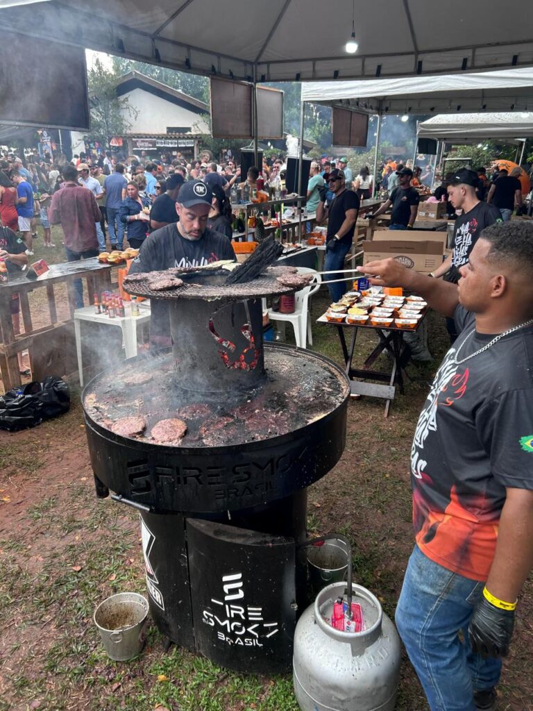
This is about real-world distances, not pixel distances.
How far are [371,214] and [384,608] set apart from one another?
11.7 m

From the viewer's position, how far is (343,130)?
1227 centimetres

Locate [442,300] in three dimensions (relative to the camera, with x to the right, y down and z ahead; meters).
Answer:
(0.94, -0.29, 2.50)

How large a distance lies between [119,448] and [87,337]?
4419 mm

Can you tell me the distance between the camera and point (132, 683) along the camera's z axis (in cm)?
253

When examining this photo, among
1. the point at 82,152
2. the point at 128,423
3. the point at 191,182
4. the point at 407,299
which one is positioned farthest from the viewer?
the point at 82,152

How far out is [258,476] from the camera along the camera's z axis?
6.93 ft

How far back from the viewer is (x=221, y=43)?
656cm

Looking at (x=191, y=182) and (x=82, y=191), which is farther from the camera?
(x=82, y=191)

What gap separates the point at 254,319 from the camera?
2.51 m

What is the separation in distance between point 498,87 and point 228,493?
851 cm

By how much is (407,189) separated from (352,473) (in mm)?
7147

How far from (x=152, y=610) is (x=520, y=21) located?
7.14m

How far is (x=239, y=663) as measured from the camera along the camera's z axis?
2.50 metres

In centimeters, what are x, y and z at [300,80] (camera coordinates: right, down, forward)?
(53, -433, 741)

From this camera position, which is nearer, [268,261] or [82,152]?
[268,261]

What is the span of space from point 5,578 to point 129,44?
18.7 ft

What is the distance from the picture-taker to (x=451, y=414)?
5.55 feet

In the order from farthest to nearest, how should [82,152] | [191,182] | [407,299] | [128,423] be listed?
[82,152] > [407,299] > [191,182] > [128,423]

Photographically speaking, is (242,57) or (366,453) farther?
(242,57)

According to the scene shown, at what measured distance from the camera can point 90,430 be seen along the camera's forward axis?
2.33 meters

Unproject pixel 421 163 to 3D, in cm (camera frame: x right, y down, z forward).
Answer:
(1684, -2083, 5100)

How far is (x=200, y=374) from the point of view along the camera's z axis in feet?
8.19
